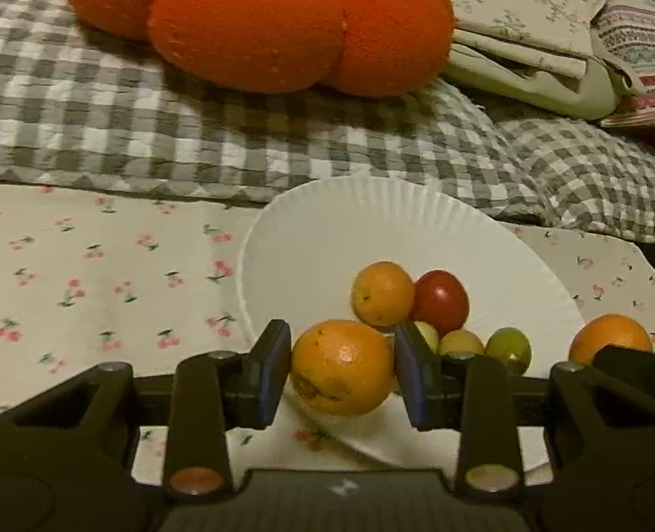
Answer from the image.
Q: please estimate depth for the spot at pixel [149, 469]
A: 193 millimetres
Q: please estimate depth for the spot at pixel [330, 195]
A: 314 millimetres
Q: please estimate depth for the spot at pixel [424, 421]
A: 108 millimetres
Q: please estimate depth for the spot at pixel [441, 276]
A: 284 millimetres
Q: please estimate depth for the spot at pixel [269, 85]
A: 314 millimetres
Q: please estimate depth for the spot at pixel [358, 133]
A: 369 millimetres
